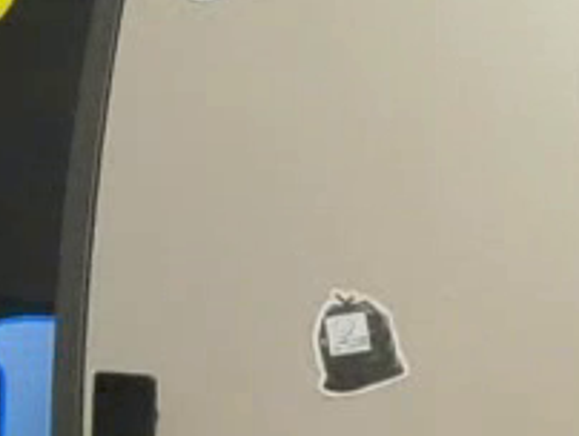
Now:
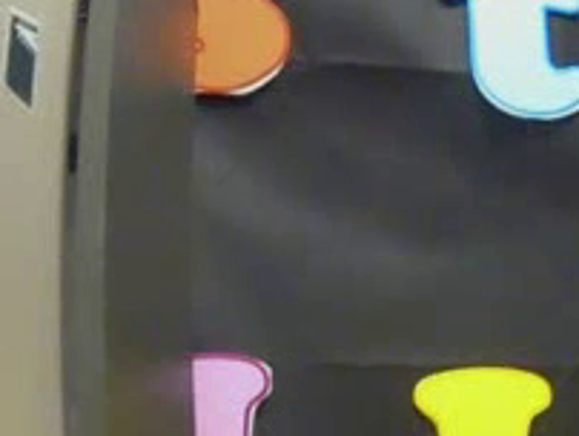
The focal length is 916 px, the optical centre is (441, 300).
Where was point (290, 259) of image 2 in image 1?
out of view
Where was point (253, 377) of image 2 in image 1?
out of view
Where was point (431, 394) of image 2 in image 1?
out of view
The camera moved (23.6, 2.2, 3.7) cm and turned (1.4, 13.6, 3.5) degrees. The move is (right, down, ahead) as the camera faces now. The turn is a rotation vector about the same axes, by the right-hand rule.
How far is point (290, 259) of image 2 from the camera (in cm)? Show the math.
Match in image 1: out of view, so can't triangulate
Estimated depth ≈ 100.6 cm
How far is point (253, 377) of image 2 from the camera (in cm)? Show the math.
Match in image 1: out of view, so can't triangulate
Estimated depth ≈ 98.9 cm
